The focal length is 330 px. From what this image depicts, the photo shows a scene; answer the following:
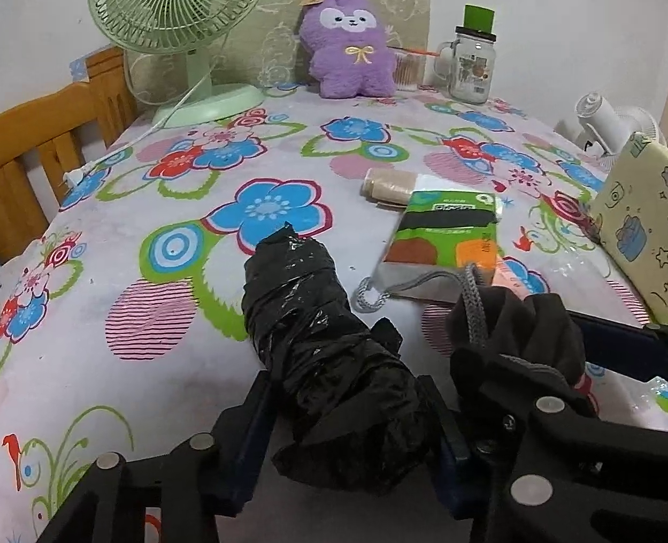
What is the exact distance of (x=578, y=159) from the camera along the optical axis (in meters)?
0.35

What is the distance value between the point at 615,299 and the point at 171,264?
28.8cm

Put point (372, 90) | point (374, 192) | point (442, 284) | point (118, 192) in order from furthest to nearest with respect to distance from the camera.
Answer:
point (372, 90) > point (118, 192) > point (374, 192) > point (442, 284)

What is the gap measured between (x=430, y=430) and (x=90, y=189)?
1.167 feet

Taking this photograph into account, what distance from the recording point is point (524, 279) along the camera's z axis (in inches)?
6.86

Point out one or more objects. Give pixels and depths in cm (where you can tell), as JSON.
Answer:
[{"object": "purple plush toy", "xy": [347, 50], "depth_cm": 40.9}, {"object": "beige roll", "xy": [387, 186], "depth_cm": 21.6}, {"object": "flowered tablecloth", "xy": [125, 242], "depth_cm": 19.6}, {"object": "glass jar", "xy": [473, 66]}]

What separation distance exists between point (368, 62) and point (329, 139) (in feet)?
0.71

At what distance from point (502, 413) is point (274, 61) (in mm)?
619

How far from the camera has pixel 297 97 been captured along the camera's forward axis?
1.503 ft

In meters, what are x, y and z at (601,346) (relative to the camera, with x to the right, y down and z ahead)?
(0.105, 0.027, 0.095)

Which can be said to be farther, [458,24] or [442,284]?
[458,24]

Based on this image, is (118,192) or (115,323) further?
(118,192)

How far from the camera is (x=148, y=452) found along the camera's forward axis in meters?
0.10

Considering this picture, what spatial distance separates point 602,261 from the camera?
7.51 inches

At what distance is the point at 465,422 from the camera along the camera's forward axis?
7.8cm

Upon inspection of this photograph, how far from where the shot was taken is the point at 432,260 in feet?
0.47

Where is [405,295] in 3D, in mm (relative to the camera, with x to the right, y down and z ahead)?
(35, 12, 161)

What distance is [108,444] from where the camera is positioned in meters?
0.10
